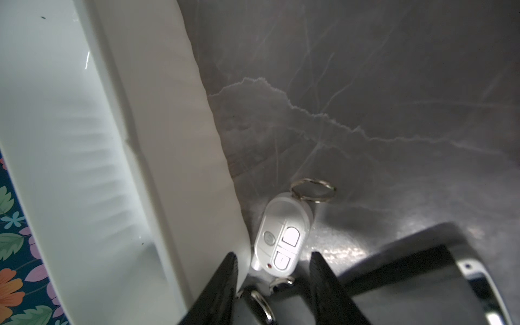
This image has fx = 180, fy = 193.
How far away is the white key fob from the hand's fingertips?
A) 3mm B) 5mm C) 11mm D) 22mm
D) 22mm
